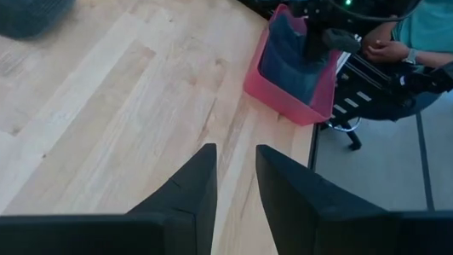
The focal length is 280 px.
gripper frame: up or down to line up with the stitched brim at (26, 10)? up
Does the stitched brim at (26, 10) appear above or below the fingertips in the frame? above
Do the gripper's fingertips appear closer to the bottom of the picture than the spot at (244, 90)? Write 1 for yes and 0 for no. 1
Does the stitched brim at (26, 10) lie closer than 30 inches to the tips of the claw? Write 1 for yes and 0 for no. 1
